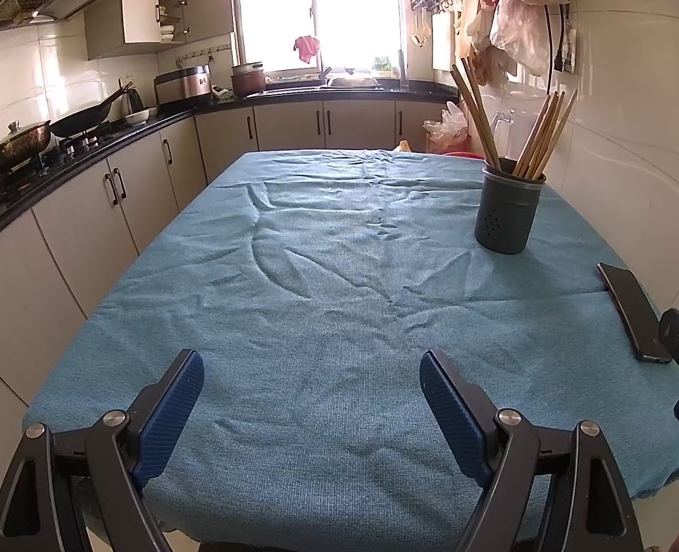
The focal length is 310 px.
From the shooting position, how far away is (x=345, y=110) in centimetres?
142.2

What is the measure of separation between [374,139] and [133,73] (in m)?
1.661

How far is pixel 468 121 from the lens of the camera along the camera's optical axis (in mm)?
1236

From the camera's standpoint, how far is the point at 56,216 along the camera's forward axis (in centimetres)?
63.5

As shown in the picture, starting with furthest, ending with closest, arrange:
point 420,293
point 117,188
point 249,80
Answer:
1. point 249,80
2. point 117,188
3. point 420,293

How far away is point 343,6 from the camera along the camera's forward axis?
1.495m

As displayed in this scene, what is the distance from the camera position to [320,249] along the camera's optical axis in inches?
13.93

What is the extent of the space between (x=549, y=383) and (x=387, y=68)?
210.1cm

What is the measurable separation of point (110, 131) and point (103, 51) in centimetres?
52.6

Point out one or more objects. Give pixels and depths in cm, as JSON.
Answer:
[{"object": "table", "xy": [123, 316], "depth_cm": 25.5}]

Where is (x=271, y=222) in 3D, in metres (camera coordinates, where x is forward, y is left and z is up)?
(0.401, 0.089, 0.070)

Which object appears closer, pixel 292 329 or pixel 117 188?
pixel 292 329

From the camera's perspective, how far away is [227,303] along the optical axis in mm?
278

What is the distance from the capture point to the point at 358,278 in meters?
0.313

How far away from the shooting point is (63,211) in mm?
662

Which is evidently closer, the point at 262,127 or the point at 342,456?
the point at 342,456

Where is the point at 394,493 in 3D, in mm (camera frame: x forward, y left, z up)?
(147, -35, -126)

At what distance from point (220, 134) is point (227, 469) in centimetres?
172.4
